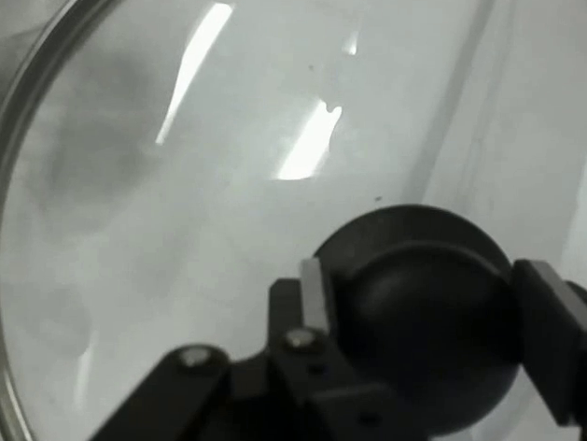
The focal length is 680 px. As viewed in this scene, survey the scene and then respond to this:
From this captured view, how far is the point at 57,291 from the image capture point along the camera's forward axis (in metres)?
0.208

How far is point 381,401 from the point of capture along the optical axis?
0.331 ft

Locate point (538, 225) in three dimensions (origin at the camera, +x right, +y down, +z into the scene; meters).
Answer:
(0.076, 0.002, 0.213)

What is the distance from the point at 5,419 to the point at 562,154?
0.186 m

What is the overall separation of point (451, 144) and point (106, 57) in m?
0.107

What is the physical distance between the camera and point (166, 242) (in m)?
0.209

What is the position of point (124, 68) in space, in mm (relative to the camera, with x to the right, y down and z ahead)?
(-50, -45, 204)

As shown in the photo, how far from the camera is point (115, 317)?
0.687 feet

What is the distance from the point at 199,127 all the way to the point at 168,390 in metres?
0.112

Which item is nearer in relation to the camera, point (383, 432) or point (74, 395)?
point (383, 432)

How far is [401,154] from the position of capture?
0.212 metres

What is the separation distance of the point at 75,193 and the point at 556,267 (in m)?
0.150

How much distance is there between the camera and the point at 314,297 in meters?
0.145

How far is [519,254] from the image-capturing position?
0.213 m

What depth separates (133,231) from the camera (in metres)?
0.208

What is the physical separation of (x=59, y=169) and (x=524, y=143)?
14.2 cm

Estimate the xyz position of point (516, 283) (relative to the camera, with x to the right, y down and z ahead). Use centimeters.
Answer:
(5.4, 1.5, 16.5)

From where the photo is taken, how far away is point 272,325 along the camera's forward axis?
0.140m

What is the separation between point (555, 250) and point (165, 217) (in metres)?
0.121

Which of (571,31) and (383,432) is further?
(571,31)

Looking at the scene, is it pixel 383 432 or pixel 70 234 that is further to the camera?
pixel 70 234
